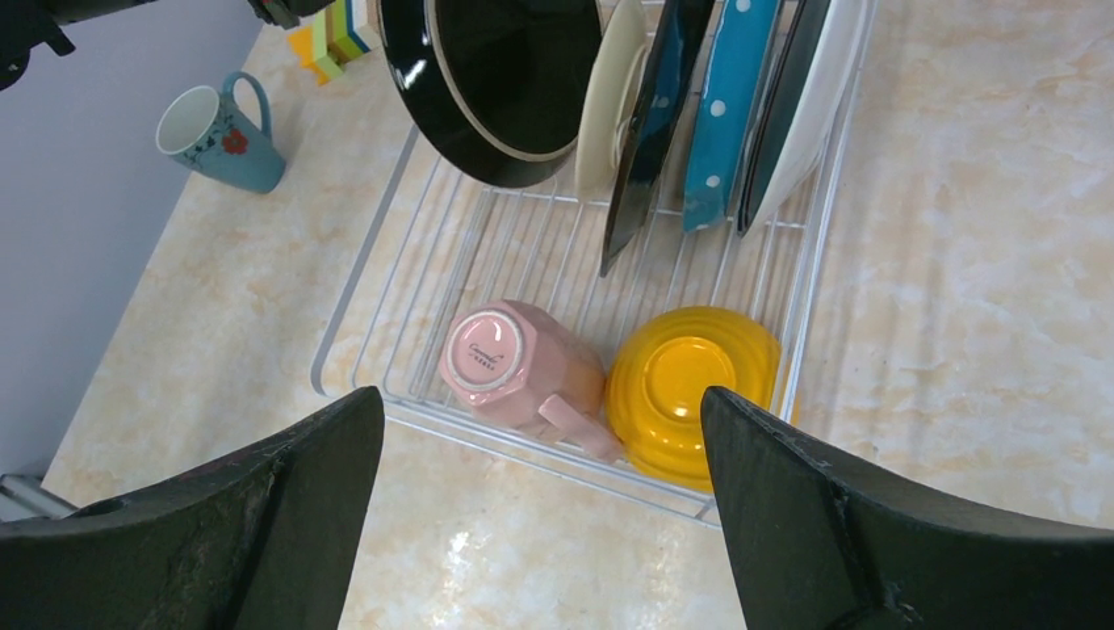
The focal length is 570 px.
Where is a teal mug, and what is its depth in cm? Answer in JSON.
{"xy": [206, 137], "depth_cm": 55.2}
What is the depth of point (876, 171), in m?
0.416
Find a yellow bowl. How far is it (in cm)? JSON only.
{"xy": [702, 347], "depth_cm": 34.4}
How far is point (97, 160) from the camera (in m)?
0.675
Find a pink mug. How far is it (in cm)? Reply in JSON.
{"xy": [520, 368], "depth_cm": 31.4}
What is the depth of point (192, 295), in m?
0.636
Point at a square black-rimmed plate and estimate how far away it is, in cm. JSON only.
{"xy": [660, 125], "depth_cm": 25.4}
